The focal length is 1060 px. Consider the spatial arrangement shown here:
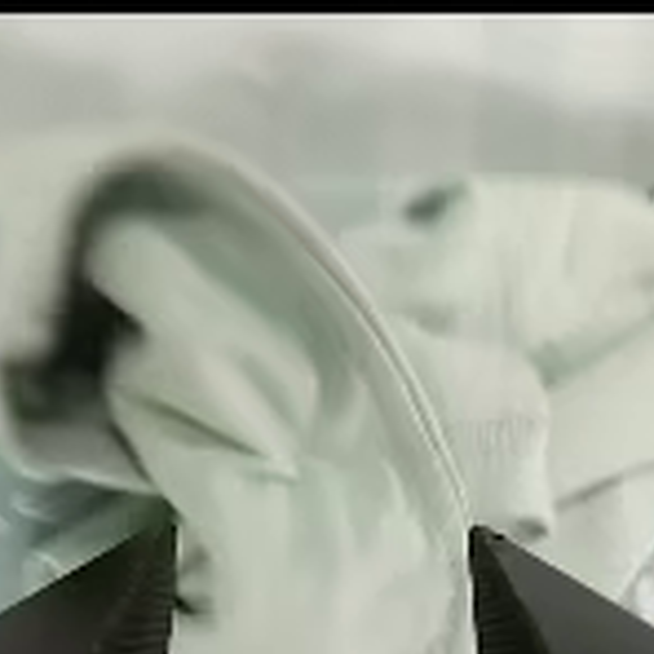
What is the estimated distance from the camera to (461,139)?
31.9cm

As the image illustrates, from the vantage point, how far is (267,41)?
0.882 ft

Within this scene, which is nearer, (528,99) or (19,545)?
(19,545)

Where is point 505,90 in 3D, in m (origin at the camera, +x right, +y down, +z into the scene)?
(0.055, -0.072, 0.329)

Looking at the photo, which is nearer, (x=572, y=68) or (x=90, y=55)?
(x=90, y=55)

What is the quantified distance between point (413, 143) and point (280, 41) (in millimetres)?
53

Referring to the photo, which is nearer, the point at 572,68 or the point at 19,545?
the point at 19,545

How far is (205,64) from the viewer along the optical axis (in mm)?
257

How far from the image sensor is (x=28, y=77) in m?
0.229

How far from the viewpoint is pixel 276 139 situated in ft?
0.899

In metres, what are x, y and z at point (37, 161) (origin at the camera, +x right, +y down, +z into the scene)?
(-0.062, -0.035, 0.232)

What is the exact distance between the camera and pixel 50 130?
234 mm

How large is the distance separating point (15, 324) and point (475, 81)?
159 mm

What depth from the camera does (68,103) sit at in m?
0.236

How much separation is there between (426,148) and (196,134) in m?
0.079

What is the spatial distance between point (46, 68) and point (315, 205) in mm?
82

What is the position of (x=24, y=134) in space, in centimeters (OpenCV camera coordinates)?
(-6.4, -4.1, 23.0)

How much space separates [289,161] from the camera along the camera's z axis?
27.8 cm

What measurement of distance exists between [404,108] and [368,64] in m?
0.018

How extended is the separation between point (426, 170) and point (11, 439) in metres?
0.143

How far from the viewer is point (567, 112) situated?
35.1 centimetres
